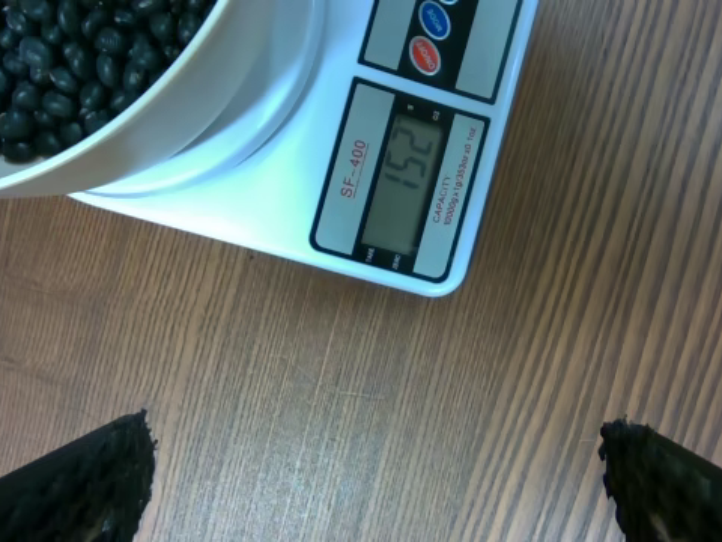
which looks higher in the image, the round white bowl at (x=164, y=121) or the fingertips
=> The round white bowl at (x=164, y=121).
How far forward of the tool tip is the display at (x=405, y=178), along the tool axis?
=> 4.5 in.
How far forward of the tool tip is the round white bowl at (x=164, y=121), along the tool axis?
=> 1.9 in.
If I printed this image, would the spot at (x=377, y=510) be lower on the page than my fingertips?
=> Yes.
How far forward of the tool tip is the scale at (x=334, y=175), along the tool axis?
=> 4.4 in.
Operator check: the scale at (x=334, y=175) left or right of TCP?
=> Left.
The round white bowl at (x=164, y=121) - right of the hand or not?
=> No.
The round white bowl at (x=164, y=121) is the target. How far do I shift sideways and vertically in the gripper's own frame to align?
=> Left 2.1 in / up 2.1 in.
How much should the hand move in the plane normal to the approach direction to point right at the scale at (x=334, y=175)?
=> Left 0.8 in / up 0.9 in.
